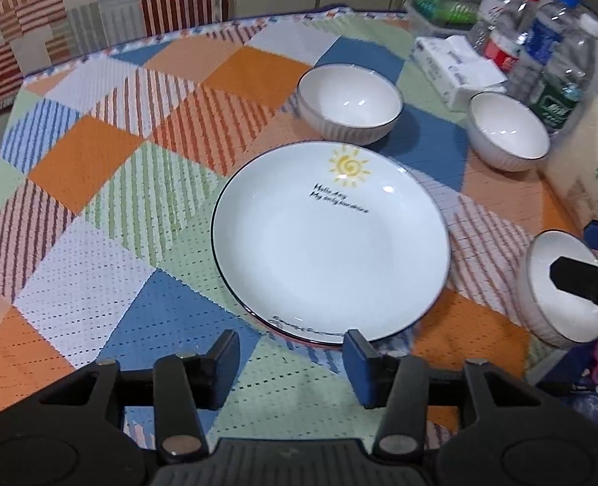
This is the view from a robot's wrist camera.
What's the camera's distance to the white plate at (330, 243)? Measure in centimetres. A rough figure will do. 33 centimetres.
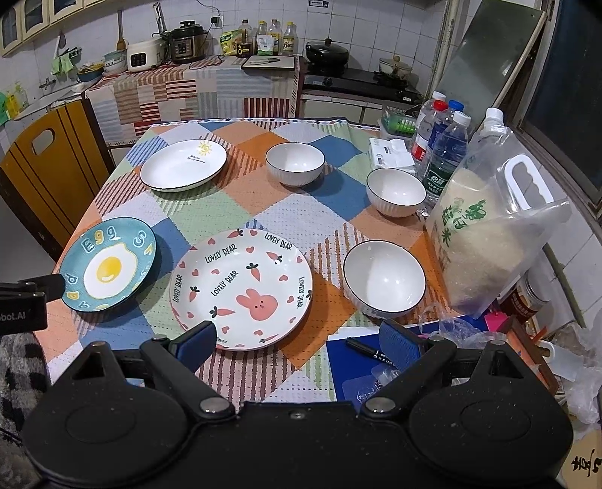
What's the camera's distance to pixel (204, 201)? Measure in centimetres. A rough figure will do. 53 centimetres.
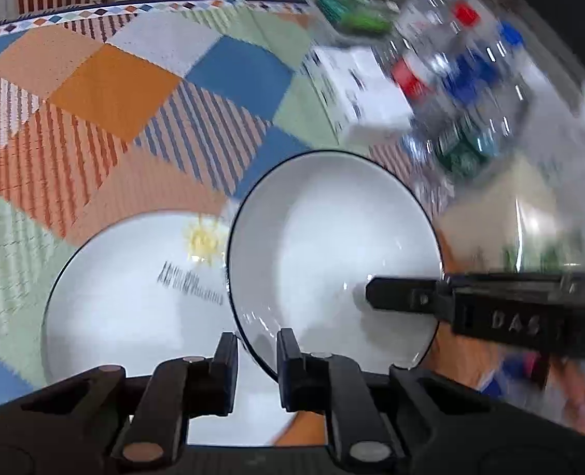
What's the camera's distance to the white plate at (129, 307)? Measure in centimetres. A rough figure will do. 28 centimetres.
